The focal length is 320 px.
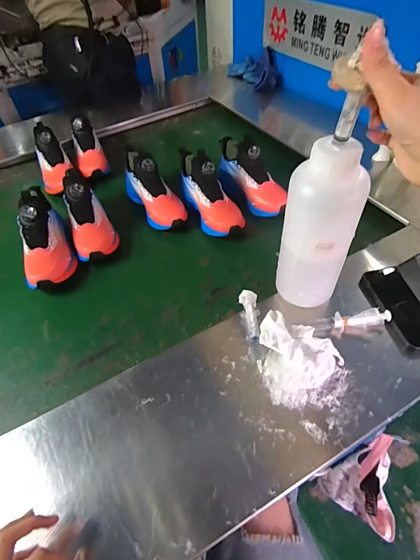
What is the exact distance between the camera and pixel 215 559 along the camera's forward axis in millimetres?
404

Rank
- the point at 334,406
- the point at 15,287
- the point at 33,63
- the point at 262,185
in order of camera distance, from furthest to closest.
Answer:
1. the point at 33,63
2. the point at 262,185
3. the point at 15,287
4. the point at 334,406

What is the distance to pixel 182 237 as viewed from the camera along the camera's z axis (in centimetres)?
70.8

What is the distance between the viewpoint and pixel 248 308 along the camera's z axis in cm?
50.8

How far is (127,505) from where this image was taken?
1.194 feet

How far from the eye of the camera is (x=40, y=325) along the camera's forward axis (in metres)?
0.559

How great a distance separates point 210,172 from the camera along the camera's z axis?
2.172 feet

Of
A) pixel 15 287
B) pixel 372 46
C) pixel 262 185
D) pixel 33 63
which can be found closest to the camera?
pixel 372 46

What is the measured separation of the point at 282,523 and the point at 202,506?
126mm

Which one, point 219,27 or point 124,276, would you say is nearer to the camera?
point 124,276

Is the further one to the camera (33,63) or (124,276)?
(33,63)

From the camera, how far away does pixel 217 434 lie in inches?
15.93

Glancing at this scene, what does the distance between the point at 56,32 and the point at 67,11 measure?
83 millimetres

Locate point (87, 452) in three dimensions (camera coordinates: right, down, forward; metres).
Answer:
(-0.155, 0.218, 0.397)

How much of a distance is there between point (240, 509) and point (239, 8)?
141.4cm

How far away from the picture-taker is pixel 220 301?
1.899 feet

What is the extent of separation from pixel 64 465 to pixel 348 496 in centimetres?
76.3

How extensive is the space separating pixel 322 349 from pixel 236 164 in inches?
18.64

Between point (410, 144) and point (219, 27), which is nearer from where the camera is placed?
point (410, 144)

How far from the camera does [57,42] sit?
1.114 meters

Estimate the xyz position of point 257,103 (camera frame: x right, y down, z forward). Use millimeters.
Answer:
(171, -640, 1181)

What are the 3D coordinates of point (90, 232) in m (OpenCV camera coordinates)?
(-0.245, -0.097, 0.652)

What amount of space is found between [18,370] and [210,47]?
1411 mm
